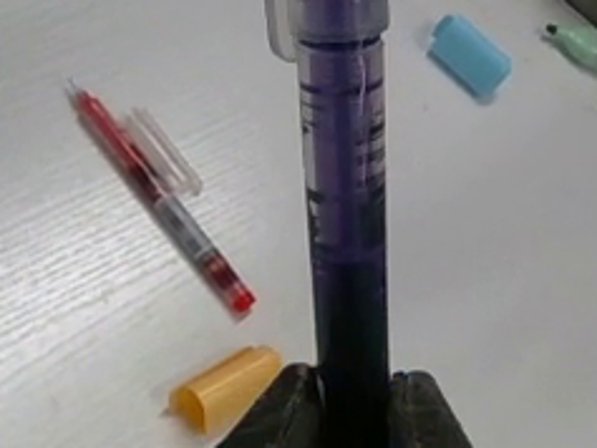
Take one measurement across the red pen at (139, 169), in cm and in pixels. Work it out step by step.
Actual span ≈ 11.7 cm
Edges: (80, 88), (246, 313)
Apparent span = √((246 − 80)² + (313 − 88)²) = 280 px
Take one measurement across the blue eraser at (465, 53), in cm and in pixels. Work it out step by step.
Actual span ≈ 4.4 cm
Edges: (436, 28), (501, 84)
Apparent span = √((501 − 436)² + (84 − 28)²) = 86 px
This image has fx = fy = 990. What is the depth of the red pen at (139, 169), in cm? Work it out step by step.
Distance = focal length × actual span / apparent span = 990 × 11.7 / 280 = 41.4 cm
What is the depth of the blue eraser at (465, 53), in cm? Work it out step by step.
Distance = focal length × actual span / apparent span = 990 × 4.4 / 86 = 50.7 cm
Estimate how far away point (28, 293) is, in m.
0.371
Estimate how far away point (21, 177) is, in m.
0.388
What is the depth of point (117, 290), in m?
0.387
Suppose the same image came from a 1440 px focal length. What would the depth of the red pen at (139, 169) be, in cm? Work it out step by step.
Distance = focal length × actual span / apparent span = 1440 × 11.7 / 280 = 60.2 cm
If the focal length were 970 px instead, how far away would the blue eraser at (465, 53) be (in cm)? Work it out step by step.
Distance = focal length × actual span / apparent span = 970 × 4.4 / 86 = 49.6 cm
